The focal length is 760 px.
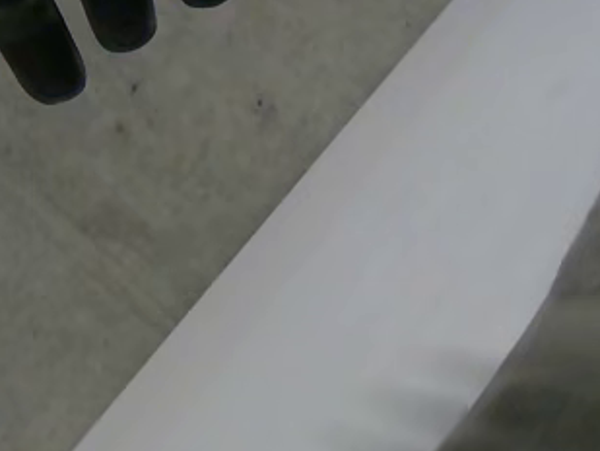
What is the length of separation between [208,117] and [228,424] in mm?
356

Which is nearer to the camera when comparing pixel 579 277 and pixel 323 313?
pixel 579 277

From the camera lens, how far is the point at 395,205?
0.491m

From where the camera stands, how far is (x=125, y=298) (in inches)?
26.59

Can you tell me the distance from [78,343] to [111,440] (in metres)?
0.107

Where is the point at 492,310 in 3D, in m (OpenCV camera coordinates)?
(0.081, 0.036, 0.317)

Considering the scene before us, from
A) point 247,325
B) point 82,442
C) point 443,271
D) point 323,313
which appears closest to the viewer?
point 443,271

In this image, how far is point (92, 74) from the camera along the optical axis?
2.210ft

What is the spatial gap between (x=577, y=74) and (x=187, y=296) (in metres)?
0.403

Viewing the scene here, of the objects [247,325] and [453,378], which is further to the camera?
[247,325]

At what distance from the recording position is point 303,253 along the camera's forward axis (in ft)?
1.836

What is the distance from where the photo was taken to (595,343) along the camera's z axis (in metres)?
0.256

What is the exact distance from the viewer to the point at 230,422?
1.425 feet

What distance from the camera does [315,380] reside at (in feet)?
1.287

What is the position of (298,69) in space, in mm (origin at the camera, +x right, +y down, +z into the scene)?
(-1, -152, 757)

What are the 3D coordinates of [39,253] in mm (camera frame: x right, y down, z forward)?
(-216, 24, 649)

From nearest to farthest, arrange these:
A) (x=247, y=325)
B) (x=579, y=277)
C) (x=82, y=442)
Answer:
(x=579, y=277), (x=247, y=325), (x=82, y=442)

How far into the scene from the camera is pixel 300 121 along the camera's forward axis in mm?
755

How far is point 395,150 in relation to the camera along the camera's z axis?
1.890 ft

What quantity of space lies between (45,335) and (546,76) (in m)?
0.447

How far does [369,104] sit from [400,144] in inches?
7.60

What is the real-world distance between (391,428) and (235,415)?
5.85 inches

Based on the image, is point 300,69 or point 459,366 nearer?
point 459,366
